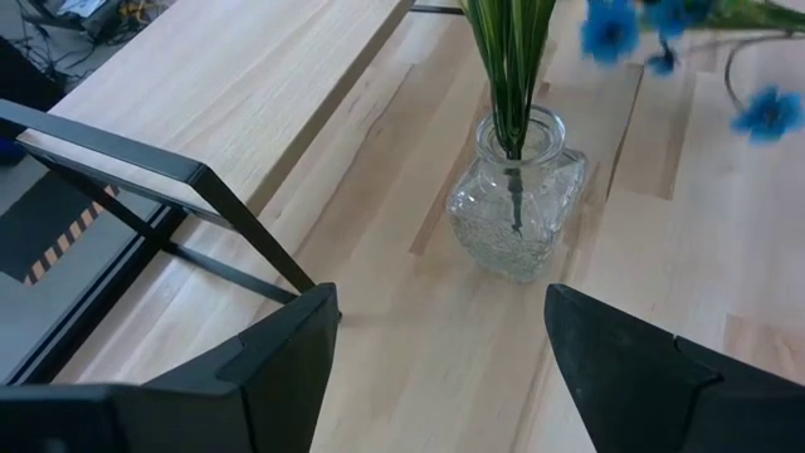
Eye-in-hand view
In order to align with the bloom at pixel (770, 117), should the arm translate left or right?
Right.

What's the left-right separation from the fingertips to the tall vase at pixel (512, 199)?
Right: 1.9 inches.

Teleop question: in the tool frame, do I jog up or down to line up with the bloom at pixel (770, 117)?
Up.

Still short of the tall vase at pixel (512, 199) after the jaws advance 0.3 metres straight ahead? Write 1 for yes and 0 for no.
0

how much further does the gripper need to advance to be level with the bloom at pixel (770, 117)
Approximately 9.5 inches.

